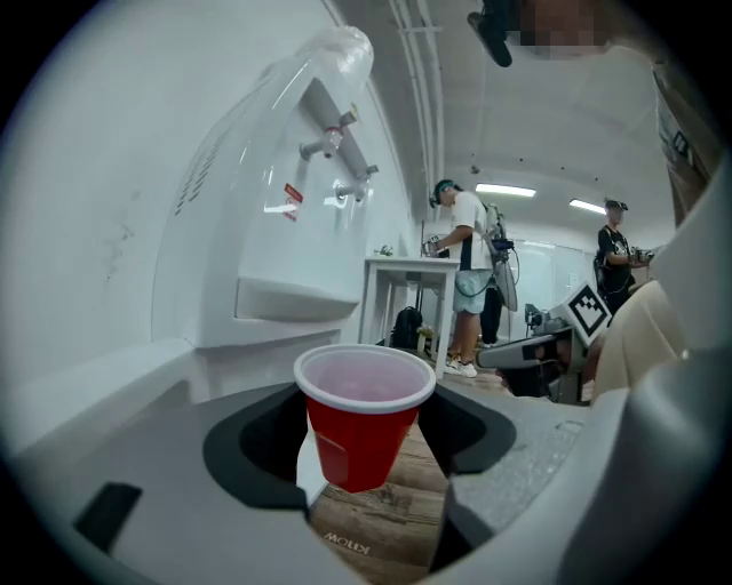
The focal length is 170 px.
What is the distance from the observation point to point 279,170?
0.550ft

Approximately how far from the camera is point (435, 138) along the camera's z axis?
1.89m

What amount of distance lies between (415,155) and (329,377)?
356.5 centimetres

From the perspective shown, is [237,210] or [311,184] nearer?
[237,210]

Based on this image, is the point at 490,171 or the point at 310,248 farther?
the point at 490,171

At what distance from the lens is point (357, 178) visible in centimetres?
28.6

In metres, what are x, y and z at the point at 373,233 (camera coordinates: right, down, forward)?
(0.066, -0.466, 1.289)

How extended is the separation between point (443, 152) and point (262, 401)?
3262 millimetres

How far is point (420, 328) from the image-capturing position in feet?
5.97

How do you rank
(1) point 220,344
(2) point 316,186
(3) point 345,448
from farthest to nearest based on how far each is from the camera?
(2) point 316,186 > (1) point 220,344 > (3) point 345,448

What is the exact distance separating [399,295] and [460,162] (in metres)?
3.26

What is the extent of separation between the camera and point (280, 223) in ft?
0.61

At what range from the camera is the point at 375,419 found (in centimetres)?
6.9

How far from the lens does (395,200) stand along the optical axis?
1.93 m

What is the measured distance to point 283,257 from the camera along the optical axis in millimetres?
196

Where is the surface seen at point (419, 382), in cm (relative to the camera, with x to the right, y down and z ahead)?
(3.3, 5.4, 9.5)

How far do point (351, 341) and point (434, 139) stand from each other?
9.489ft

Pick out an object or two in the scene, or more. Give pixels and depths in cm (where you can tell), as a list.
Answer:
- cup [363,410]: 6.6 cm
- white table [400,274]
